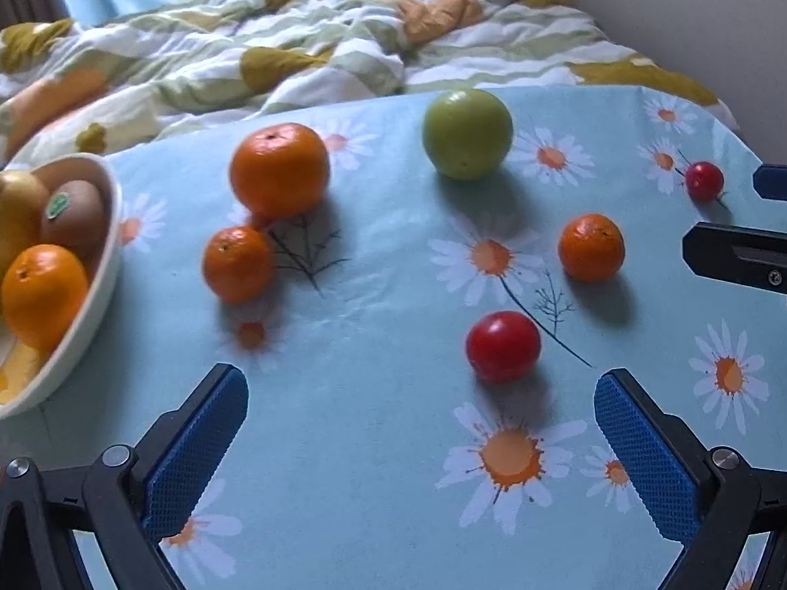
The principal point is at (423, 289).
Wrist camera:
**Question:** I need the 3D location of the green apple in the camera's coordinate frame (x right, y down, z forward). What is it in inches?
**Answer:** (0.9, -2.5, 8.6)

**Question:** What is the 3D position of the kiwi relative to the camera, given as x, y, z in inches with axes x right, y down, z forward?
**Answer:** (-8.0, -0.8, 7.0)

